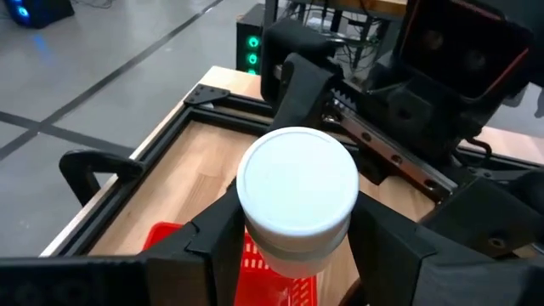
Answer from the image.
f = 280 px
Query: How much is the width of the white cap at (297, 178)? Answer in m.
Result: About 0.033m
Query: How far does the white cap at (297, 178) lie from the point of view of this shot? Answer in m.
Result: About 0.078m
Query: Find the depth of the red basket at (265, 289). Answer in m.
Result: About 0.275m
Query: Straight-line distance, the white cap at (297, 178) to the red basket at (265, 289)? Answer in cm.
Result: About 23.5cm
